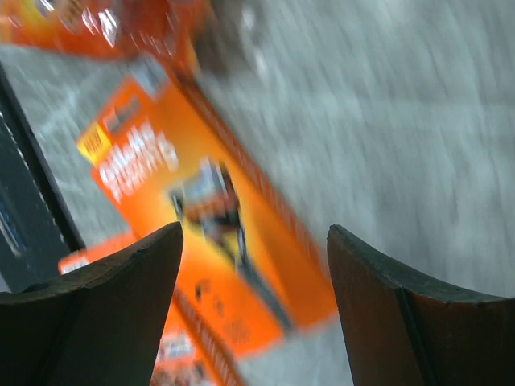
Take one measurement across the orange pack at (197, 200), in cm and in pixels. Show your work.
Actual size: about 19.8 cm
Edge pixels: (115, 95), (299, 331)
Apparent size = sqrt((299 - 115)^2 + (331 - 95)^2) = 299 px
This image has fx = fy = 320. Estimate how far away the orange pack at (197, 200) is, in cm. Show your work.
Depth = focal length * actual size / apparent size = 320 * 19.8 / 299 = 21.2 cm
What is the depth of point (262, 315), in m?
0.215
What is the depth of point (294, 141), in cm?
19.7
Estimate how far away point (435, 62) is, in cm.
16.1
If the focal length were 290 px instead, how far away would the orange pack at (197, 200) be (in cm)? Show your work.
Depth = focal length * actual size / apparent size = 290 * 19.8 / 299 = 19.2 cm
